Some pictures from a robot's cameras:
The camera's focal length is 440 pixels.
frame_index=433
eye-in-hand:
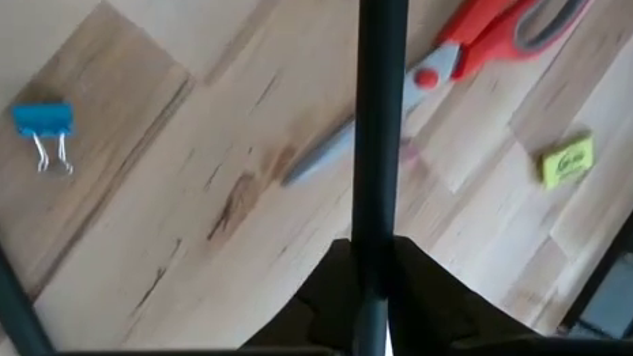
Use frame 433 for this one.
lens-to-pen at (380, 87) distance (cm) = 9.0
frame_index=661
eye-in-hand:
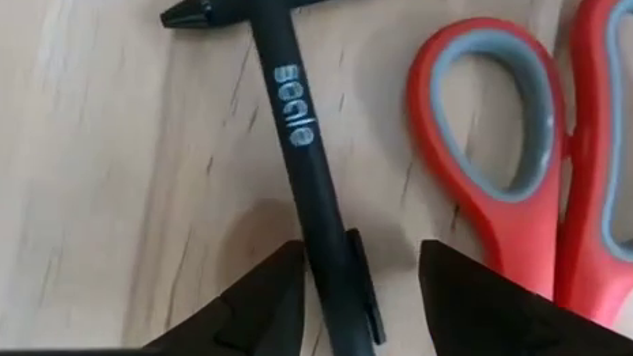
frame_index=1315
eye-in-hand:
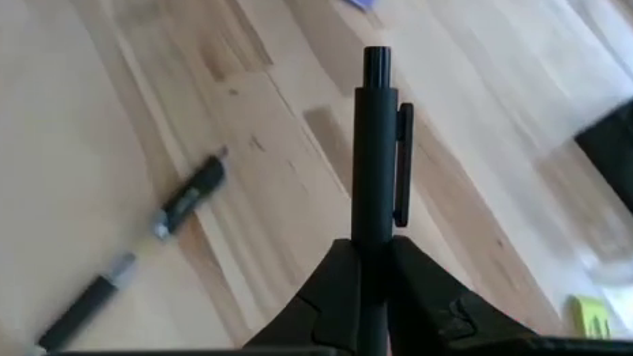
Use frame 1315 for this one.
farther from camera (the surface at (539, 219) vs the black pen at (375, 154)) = surface at (539, 219)
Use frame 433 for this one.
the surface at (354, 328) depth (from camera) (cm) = 6.4
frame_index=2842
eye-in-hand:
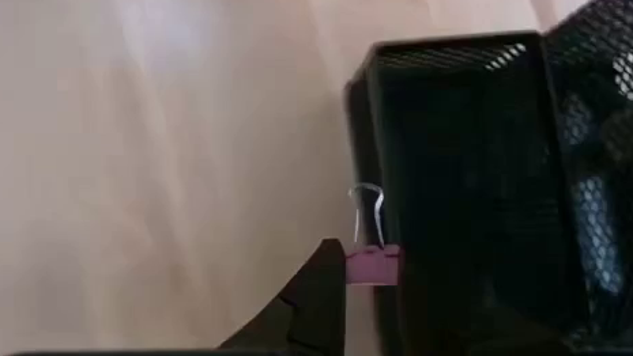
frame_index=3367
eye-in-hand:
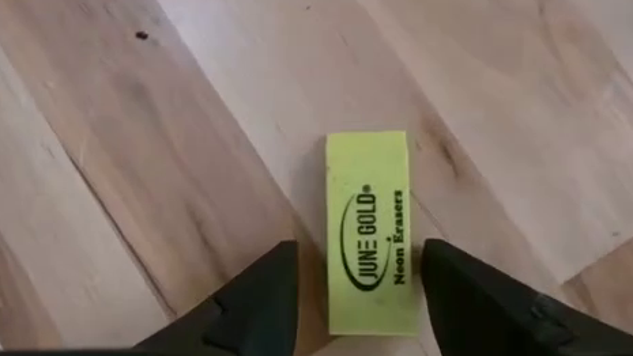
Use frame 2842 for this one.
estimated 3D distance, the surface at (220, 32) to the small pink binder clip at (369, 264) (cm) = 9.7
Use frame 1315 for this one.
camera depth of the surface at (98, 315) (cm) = 21.1
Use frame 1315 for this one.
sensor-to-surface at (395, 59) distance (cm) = 33.0
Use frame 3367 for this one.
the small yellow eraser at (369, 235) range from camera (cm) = 10.0
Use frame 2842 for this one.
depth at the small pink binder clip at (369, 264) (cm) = 10.7
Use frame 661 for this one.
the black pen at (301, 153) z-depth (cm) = 10.2
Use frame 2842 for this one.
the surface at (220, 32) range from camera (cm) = 15.3
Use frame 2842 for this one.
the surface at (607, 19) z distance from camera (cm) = 14.0
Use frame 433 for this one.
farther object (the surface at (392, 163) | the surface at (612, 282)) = surface at (612, 282)
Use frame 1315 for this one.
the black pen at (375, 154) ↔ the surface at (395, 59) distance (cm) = 24.8
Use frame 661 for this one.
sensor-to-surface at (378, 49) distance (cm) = 11.4
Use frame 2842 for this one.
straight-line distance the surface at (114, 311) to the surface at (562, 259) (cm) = 13.9
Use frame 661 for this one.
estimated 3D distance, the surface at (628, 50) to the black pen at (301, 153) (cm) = 9.1
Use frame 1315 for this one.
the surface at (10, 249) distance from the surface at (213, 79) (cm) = 14.5
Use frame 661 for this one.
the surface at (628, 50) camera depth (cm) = 11.4
